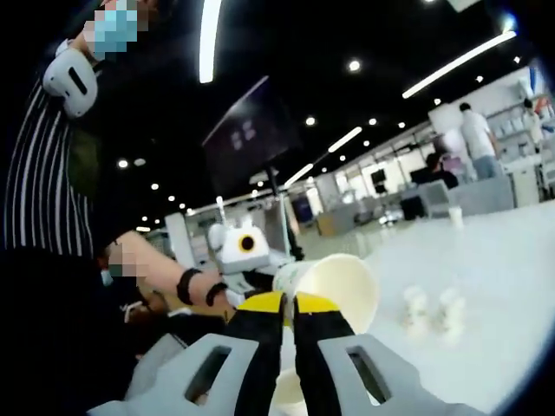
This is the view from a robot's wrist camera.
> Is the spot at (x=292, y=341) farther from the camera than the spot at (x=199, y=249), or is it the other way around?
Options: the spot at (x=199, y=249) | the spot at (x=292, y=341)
the spot at (x=199, y=249)
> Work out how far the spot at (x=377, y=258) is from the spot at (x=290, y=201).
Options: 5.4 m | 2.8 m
5.4 m
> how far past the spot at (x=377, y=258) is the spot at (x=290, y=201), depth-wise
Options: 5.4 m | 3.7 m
5.4 m
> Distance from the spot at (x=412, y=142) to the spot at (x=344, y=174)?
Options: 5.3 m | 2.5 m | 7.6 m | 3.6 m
2.5 m
